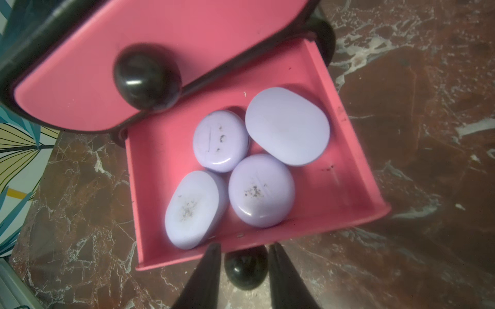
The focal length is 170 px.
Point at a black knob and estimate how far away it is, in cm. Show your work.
Position in the image: (147, 75)
Edge pixels: (115, 83), (178, 71)
Span in pixels = sqrt((178 - 115)^2 + (83 - 71)^2) = 64 px
Real span: about 2.9 cm
Distance = focal length * real span / span in pixels = 170 * 2.9 / 64 = 7.7 cm
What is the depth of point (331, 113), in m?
0.11
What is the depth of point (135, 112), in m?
0.13
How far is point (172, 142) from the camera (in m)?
0.17
